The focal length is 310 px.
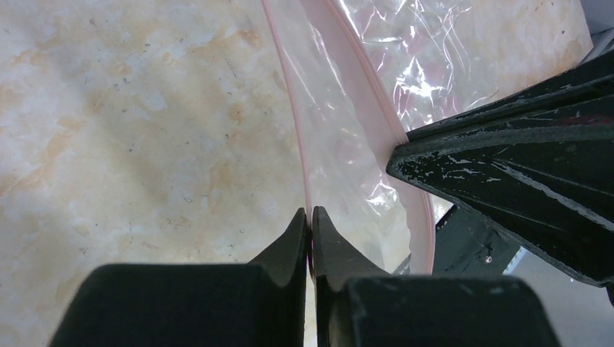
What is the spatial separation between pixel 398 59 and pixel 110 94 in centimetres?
24.6

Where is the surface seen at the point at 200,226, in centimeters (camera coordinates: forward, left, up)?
(22.6, 8.1, -3.8)

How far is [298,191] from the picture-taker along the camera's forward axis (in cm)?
26.1

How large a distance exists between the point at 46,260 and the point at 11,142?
0.072 m

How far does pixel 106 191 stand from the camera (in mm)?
200

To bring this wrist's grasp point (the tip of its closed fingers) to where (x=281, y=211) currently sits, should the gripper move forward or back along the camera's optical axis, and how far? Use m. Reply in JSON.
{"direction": "forward", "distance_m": 0.105}

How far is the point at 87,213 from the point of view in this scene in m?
0.195

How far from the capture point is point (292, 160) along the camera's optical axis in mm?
257

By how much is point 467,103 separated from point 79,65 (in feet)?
1.164

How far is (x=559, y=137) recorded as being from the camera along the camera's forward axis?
84 mm

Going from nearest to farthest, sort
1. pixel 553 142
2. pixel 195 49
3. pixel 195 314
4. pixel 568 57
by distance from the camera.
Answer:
1. pixel 195 314
2. pixel 553 142
3. pixel 195 49
4. pixel 568 57

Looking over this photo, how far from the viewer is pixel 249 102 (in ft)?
0.786

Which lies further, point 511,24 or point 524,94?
point 511,24

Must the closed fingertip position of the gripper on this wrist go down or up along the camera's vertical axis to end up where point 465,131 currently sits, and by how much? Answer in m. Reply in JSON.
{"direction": "up", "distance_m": 0.034}

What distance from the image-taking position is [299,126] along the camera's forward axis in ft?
0.848

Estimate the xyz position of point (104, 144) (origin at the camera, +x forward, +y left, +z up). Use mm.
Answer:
(198, 133, 18)

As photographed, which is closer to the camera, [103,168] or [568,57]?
[103,168]

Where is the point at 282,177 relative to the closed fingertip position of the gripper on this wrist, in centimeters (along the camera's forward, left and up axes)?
(10.4, 2.4, 1.6)

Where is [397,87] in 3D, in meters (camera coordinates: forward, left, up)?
(0.304, -0.083, 0.084)

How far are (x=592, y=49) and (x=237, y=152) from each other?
1.863 ft

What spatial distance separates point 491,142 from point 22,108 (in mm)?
241

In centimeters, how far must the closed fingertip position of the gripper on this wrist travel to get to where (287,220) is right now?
11.1

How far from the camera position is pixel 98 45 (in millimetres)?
195

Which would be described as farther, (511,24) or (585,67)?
(511,24)

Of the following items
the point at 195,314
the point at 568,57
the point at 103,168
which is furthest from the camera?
the point at 568,57

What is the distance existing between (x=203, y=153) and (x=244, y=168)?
32 mm

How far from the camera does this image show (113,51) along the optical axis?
199 mm
